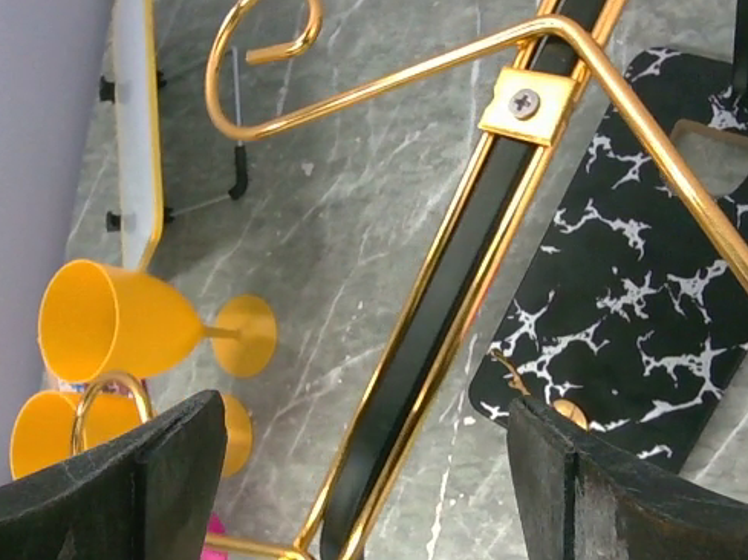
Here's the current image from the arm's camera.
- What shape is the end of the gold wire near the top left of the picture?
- It curls round into a hook-like loop.
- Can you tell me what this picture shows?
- A gripper is held over a grey marbled surface with a gold wire frame, orange goblets and a black board with white marble-like veins.
- Side offset from my fingertips to the spot at pixel (424, 375)?
- 12 millimeters to the right
- In gripper-forward terms, how far away is the spot at pixel (424, 375) from the tips?
- 5 millimeters
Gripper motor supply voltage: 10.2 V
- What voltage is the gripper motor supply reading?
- 10.2 V.
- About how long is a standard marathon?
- A standard marathon is about 42.2 kilometres long.
